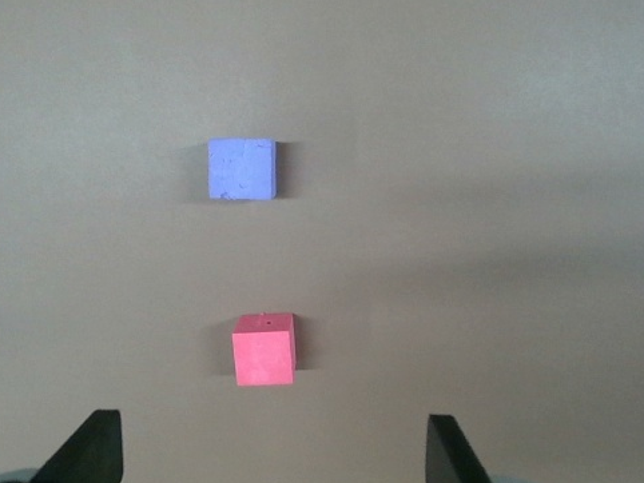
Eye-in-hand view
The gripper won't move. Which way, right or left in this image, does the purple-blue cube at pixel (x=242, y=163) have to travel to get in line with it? right
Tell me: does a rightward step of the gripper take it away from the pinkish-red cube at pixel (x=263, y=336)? yes
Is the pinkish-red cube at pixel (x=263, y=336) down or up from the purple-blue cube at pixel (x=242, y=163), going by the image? down
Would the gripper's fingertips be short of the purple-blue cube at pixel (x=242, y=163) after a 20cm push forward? yes
